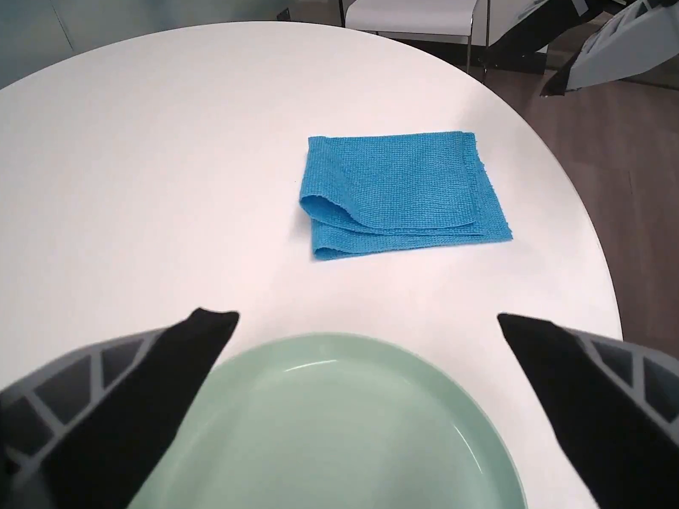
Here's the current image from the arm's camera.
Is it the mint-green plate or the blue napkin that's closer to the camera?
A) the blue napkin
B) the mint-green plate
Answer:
B) the mint-green plate
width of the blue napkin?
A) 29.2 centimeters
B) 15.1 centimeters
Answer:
B) 15.1 centimeters
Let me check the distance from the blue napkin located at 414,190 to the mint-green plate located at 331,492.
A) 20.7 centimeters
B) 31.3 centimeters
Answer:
A) 20.7 centimeters
